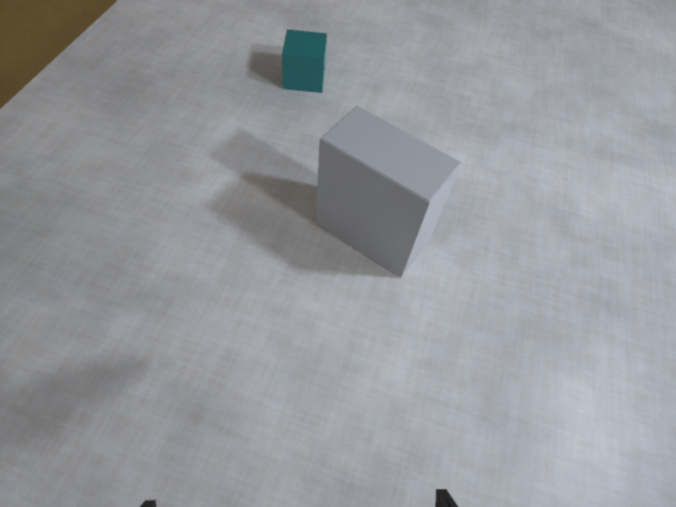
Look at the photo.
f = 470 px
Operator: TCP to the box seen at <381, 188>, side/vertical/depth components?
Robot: 3.6 cm right, then 6.0 cm up, then 13.9 cm forward
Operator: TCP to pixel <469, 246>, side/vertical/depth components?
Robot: 9.9 cm right, then 1.5 cm up, then 19.1 cm forward
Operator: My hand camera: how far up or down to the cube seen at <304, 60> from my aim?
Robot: 13.5 cm up
